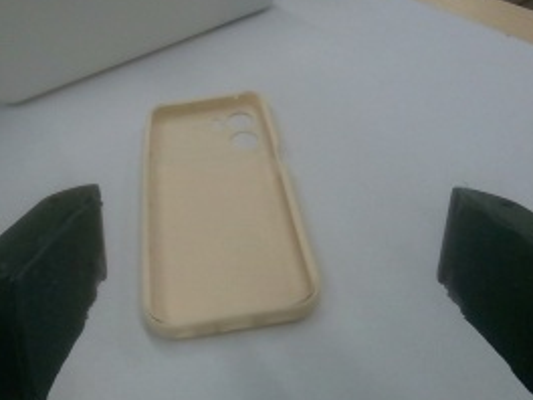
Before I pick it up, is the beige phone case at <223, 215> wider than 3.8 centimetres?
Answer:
Yes
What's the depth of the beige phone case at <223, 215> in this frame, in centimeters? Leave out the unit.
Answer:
24.2
